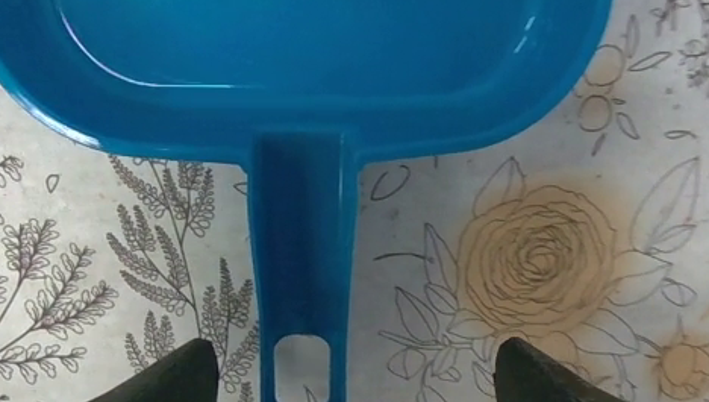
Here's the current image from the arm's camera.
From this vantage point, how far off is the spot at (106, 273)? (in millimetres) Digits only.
152
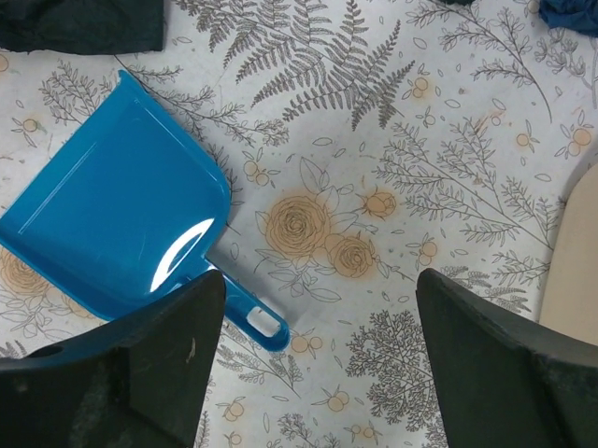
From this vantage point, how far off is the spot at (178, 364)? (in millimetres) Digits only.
104
